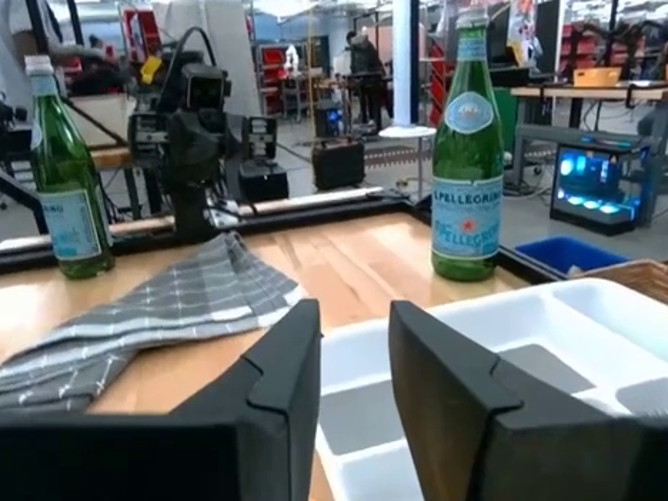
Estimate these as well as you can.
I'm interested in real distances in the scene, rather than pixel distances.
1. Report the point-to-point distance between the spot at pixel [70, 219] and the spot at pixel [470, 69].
About 20.3 in, straight-line.
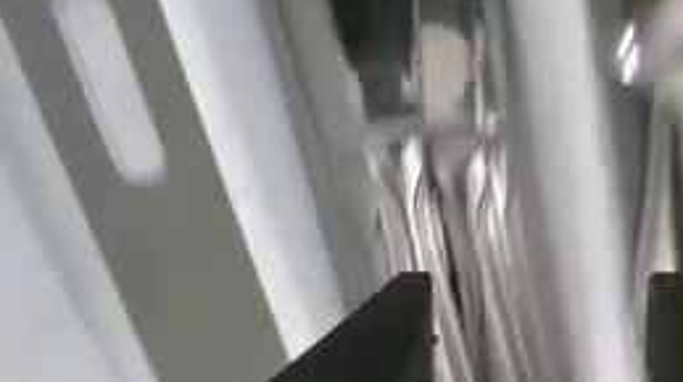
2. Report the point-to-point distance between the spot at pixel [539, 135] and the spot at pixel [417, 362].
About 3.3 in, straight-line.
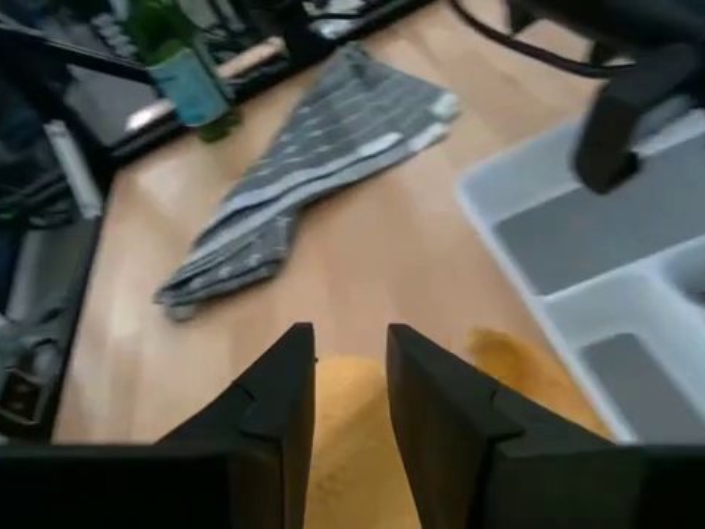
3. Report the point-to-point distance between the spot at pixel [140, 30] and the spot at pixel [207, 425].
About 25.1 in, straight-line.
